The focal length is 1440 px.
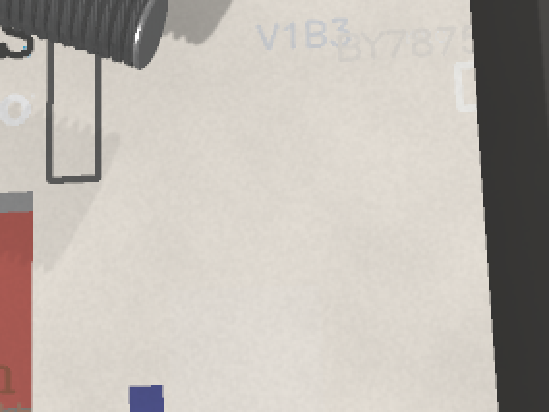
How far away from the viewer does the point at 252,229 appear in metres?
0.207

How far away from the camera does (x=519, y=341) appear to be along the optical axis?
221 millimetres

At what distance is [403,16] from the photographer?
0.690 ft

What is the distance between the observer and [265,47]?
0.693 ft

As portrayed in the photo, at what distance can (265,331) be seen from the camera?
204 millimetres

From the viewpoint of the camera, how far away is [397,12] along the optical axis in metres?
0.211

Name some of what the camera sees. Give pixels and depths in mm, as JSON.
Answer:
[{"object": "book", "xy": [57, 215], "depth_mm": 209}]

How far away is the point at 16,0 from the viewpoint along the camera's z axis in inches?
7.76

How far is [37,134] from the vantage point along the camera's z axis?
21.2 centimetres
